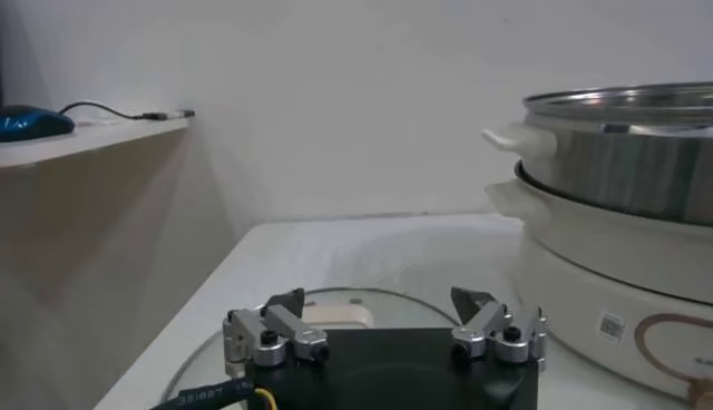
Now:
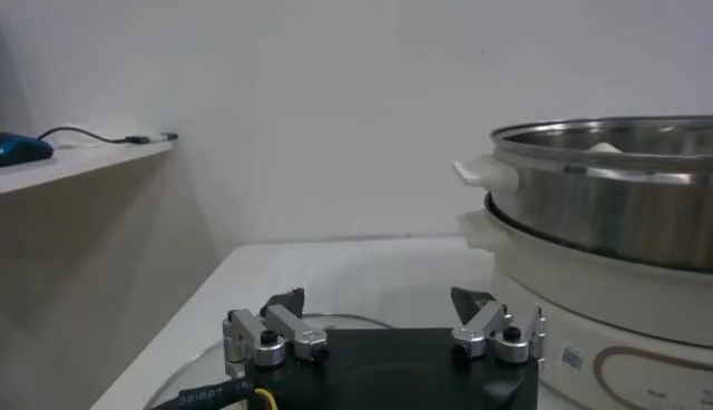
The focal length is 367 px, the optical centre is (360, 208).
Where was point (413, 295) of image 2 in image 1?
[436, 270]
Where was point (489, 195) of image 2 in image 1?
[520, 164]
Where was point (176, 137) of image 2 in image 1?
[193, 114]
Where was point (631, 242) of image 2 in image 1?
[682, 202]
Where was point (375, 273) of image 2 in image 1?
[396, 249]
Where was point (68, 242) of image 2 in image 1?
[88, 221]
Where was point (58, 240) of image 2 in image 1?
[78, 219]
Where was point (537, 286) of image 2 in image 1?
[573, 254]
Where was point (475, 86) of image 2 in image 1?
[498, 57]
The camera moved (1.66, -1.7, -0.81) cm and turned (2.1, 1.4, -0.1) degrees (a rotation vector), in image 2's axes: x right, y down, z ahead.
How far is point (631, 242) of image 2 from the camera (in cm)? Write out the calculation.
Same point in image 1: (682, 202)
Lens distortion: small
With the camera's turn undone = (682, 202) rotated by (-2.1, -1.4, 0.1) degrees = (666, 216)
Shift in x = 666 − 631 = 35 px
Pixels from centre = 666 − 360 = 306 px
Depth = (focal length × move right − pixels from centre × move ahead) / shift = (367 × 1.66 − 306 × (-0.81)) / 35 = (609.22 − (-247.86)) / 35 = 857.08 / 35 = 24.5 cm
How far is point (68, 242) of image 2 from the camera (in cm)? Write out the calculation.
Same point in image 1: (88, 221)
Lens distortion: small
With the camera's turn undone = (88, 221) rotated by (-2.1, -1.4, 0.1) degrees = (73, 234)
Shift in y = 234 − 242 = -8 px, too small to triangulate
Depth ≈ 72.6 cm
